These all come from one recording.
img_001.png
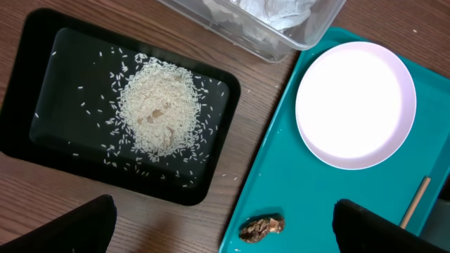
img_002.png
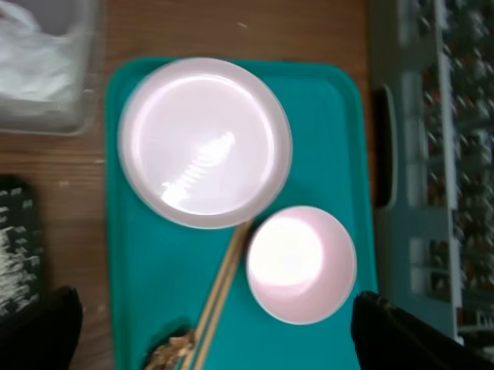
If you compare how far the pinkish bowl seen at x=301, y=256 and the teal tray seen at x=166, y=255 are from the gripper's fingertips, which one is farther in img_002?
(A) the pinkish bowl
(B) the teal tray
(A)
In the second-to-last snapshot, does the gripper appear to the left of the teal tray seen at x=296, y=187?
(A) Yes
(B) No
(A)
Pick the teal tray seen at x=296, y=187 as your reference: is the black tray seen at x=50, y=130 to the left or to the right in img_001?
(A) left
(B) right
(A)
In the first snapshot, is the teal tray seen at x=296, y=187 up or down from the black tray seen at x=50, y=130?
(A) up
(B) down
(B)
